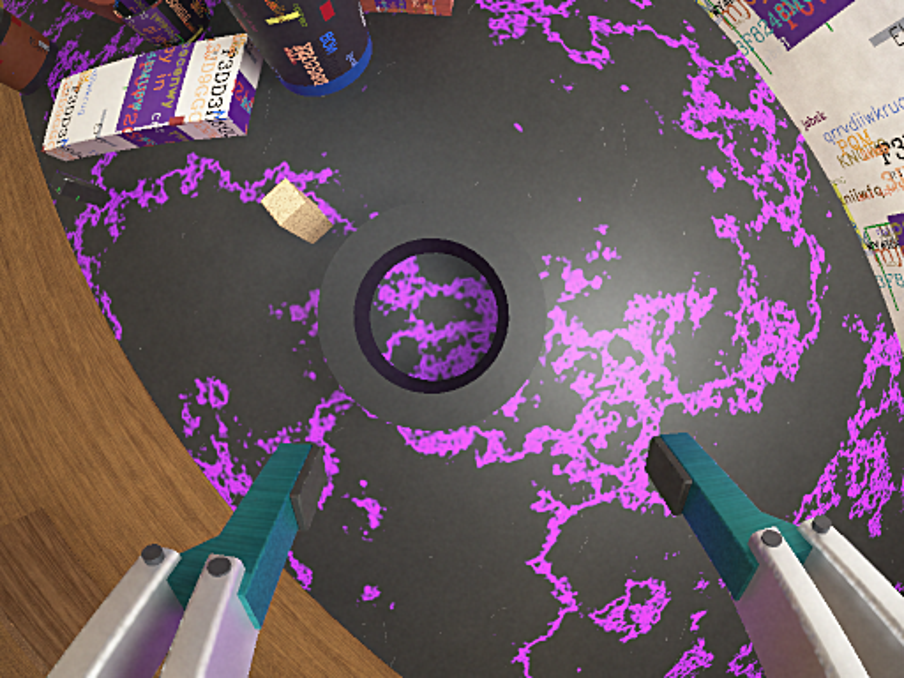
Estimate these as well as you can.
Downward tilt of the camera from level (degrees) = 87
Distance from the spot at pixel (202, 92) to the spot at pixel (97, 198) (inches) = 5
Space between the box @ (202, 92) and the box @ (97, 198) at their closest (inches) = 1
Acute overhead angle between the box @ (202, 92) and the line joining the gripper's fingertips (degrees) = 5
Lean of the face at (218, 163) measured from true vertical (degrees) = 90
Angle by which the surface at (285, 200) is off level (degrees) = 1
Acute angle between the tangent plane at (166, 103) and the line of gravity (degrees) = 90
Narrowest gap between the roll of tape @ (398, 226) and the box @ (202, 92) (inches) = 5
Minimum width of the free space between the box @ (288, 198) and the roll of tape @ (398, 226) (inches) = 1
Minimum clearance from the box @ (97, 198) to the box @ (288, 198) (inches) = 7
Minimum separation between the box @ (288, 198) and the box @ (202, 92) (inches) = 3
